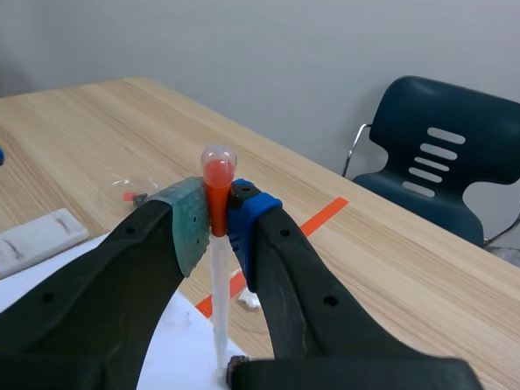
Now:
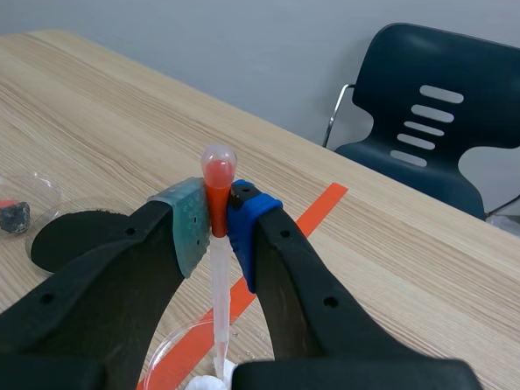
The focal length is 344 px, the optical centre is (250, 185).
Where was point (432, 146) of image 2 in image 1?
[440, 179]
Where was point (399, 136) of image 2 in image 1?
[410, 170]
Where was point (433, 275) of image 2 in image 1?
[398, 258]
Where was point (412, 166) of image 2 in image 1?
[422, 196]
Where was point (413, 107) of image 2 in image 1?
[422, 146]
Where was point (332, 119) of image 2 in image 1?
[350, 152]
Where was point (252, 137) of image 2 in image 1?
[284, 163]
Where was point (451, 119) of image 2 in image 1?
[455, 157]
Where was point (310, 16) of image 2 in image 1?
[337, 68]
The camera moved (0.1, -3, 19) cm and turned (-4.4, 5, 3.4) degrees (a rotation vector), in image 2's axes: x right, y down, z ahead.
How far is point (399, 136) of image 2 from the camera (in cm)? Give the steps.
Same point in image 1: (410, 170)
Lens distortion: small
Corrected for the turn = (410, 170) rotated by (4.4, -5, -3.4) degrees = (374, 136)
Shift in x = 374 - 399 = -25 px
Pixels from centre = 374 - 250 = 124 px
Depth = (focal length * move right - pixels from centre * move ahead) / shift = (344 * 0.1 - 124 * 19) / (-25) = (34.4 - 2356) / (-25) = -2321.6 / (-25) = 92.9 cm
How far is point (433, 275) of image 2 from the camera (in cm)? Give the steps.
Same point in image 1: (398, 258)
Lens distortion: small
Corrected for the turn = (398, 258) rotated by (4.4, -5, -3.4) degrees = (365, 221)
Shift in x = 365 - 433 = -68 px
Pixels from centre = 365 - 250 = 115 px
Depth = (focal length * move right - pixels from centre * move ahead) / shift = (344 * 0.1 - 115 * 19) / (-68) = (34.4 - 2185) / (-68) = -2150.6 / (-68) = 31.6 cm
